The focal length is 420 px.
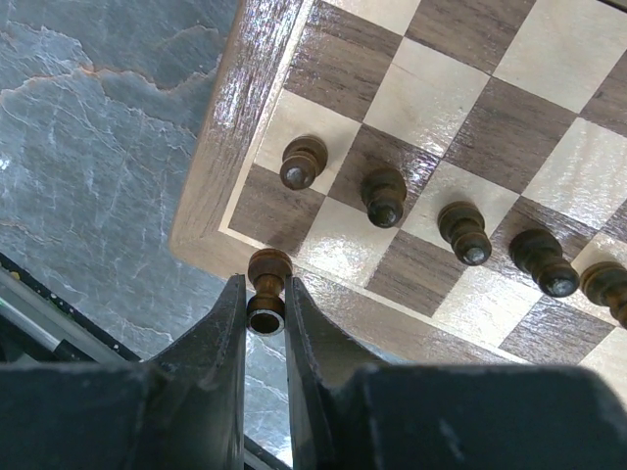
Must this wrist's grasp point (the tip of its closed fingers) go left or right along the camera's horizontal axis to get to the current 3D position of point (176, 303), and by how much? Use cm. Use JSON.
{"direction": "left", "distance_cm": 5.6}

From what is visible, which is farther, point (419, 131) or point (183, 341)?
point (419, 131)

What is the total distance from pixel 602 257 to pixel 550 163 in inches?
1.66

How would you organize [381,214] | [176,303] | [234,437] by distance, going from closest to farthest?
[234,437] < [381,214] < [176,303]

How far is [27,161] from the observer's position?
194mm

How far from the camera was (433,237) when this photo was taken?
0.539 ft

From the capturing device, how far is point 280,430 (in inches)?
9.88

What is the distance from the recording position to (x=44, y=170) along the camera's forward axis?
196 mm

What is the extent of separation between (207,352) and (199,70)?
5.14 inches

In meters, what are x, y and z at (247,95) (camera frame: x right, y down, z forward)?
(-0.024, -0.050, 0.149)

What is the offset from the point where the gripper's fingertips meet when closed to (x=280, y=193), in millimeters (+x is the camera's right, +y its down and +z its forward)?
(4, -34, 14)

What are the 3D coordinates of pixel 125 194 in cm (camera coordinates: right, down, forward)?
(-9.1, -2.0, 19.7)

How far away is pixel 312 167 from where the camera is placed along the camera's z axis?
0.438 feet

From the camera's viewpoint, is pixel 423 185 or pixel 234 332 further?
pixel 423 185

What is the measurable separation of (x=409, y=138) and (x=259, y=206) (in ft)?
0.200

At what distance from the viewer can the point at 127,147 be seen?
0.613 feet

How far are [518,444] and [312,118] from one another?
13.2 cm

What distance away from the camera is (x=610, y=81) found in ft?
0.452

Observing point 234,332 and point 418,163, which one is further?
point 418,163

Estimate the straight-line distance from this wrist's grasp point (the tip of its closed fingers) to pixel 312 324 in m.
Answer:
0.052

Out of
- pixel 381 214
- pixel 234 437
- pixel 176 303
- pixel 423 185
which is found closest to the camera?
pixel 234 437

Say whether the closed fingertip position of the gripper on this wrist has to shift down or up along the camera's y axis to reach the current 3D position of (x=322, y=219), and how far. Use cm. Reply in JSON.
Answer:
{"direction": "up", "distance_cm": 2.4}

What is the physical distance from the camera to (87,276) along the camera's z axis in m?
0.219

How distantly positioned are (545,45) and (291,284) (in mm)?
107

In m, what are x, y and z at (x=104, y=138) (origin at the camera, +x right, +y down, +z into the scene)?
(-0.097, -0.045, 0.186)

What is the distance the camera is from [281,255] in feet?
0.526
